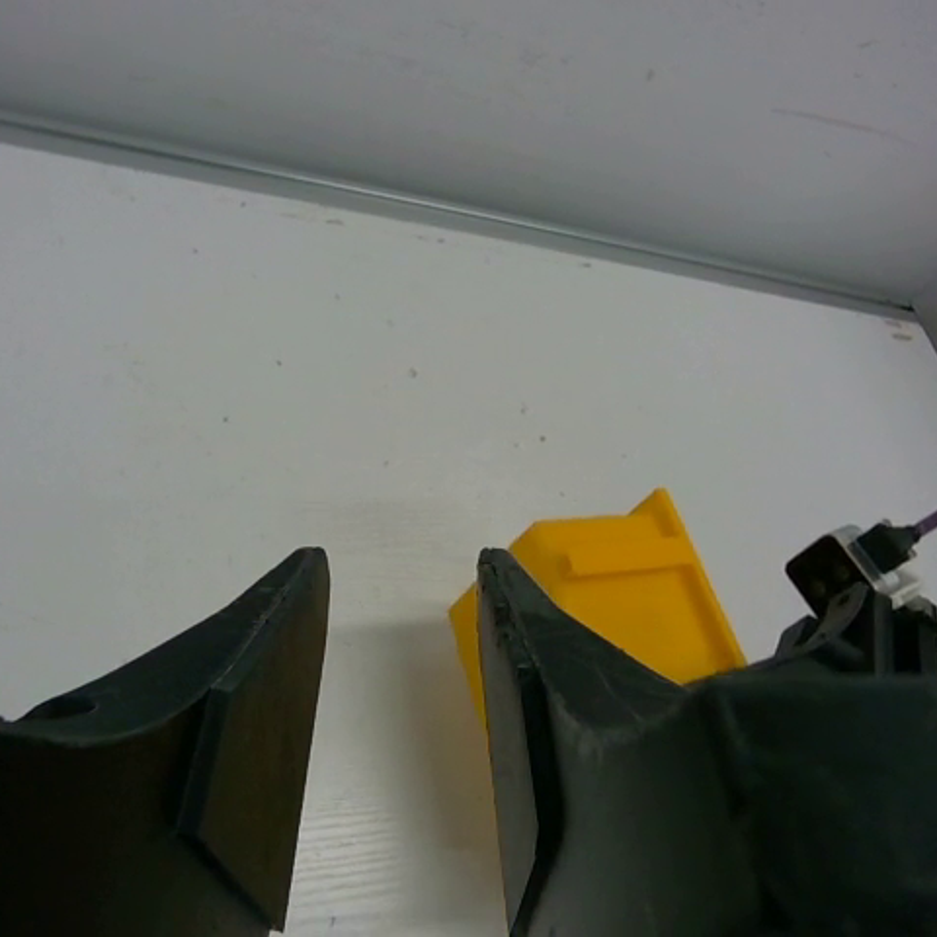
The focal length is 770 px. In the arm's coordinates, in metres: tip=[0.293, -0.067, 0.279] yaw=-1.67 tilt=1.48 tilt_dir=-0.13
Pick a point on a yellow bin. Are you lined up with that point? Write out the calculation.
Yellow bin: pixel (625, 576)
Going straight down, the gripper lands at: (227, 807)
Error right in the picture ≈ 0.129 m
Error up in the picture ≈ 0.069 m
Picture right, in the arm's axes = (cos(yaw), sin(yaw)) = (cos(-1.67), sin(-1.67)) = (-0.099, -0.995)
Picture up, in the arm's axes = (-sin(yaw), cos(yaw)) = (0.995, -0.099)
Move = error right * picture right + error up * picture up = 0.129 * (-0.099, -0.995) + 0.069 * (0.995, -0.099) = (0.056, -0.135) m
Goal = tip + move = (0.293, -0.067) + (0.056, -0.135) = (0.349, -0.202) m
Length of the move = sqrt(0.056^2 + (-0.135)^2) = 0.146 m
Lined up (within 0.02 m)? 0.146 >= 0.02, so no
